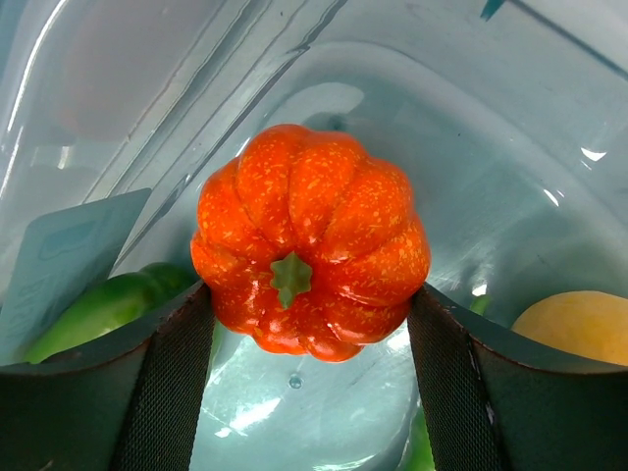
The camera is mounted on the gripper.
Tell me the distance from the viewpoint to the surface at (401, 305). Roughly 0.119 m.
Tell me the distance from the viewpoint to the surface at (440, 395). Roughly 0.110 m.
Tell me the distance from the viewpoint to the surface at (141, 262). Roughly 0.198 m.
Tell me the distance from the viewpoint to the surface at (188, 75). Roughly 0.152 m.
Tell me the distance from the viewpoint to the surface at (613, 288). Roughly 0.146 m.
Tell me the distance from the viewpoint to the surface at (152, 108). Roughly 0.162 m.
